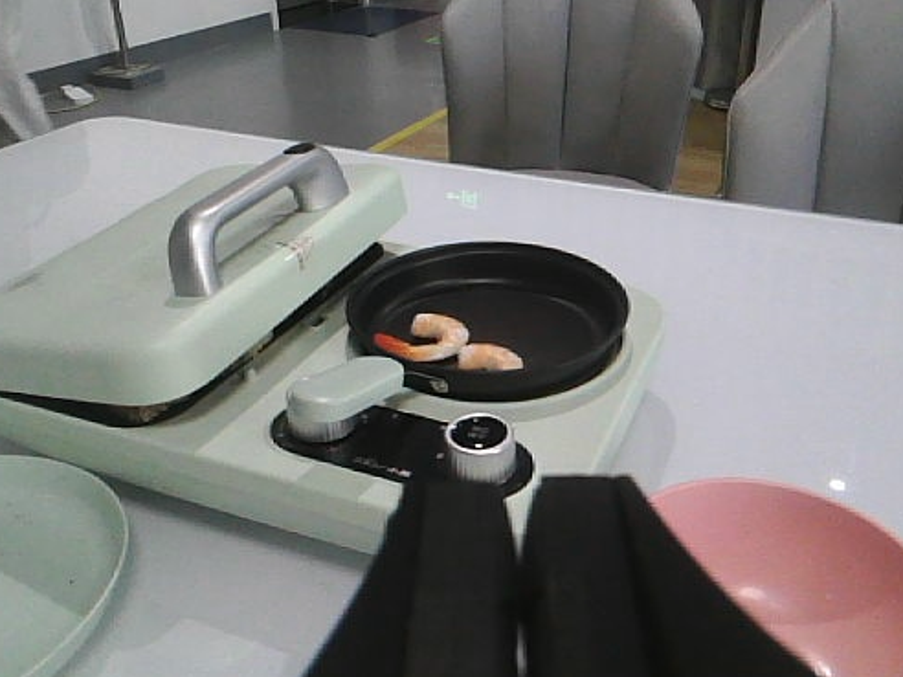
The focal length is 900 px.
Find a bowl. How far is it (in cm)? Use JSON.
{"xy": [810, 567], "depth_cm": 39.6}
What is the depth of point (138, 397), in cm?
42.9
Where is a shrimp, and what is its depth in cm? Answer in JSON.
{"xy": [479, 356], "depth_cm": 49.5}
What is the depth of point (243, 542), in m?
0.458
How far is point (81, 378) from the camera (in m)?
0.438
